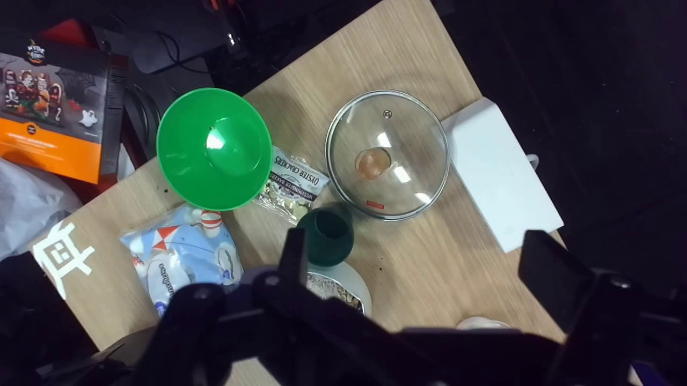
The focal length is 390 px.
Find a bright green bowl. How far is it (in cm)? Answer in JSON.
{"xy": [214, 150], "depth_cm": 57.4}
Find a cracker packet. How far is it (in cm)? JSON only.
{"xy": [290, 185], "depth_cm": 55.7}
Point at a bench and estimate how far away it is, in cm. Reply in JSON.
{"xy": [430, 284], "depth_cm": 57.7}
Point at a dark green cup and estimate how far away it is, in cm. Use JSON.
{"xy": [330, 246], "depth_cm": 50.8}
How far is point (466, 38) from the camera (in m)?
1.210
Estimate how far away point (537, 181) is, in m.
0.472
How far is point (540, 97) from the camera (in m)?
1.220
